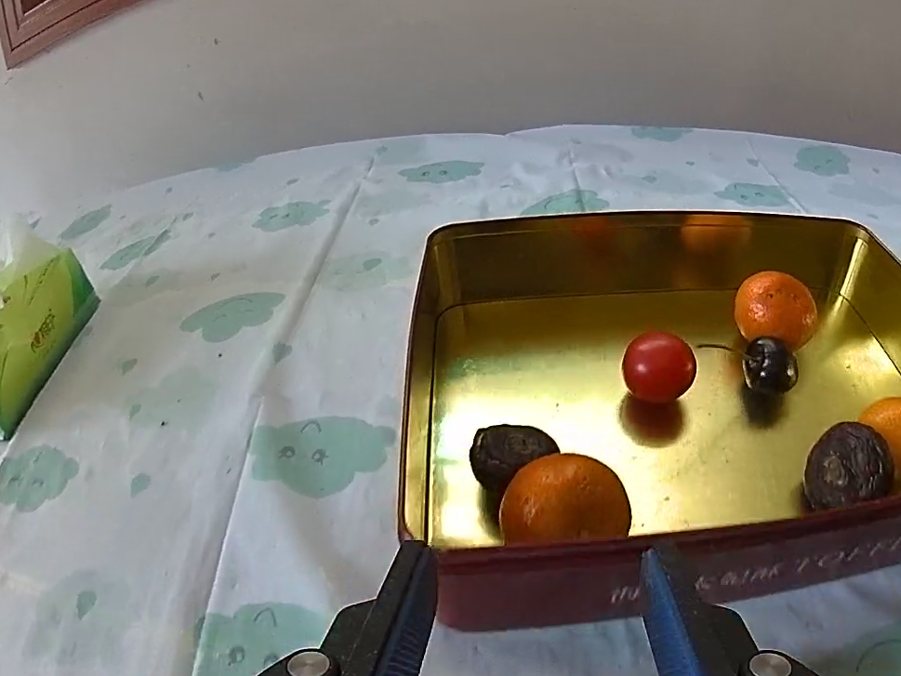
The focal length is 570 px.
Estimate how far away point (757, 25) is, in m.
0.495
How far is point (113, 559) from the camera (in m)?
0.189
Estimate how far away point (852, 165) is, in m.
0.448
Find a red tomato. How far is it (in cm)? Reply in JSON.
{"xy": [659, 367], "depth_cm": 23.0}
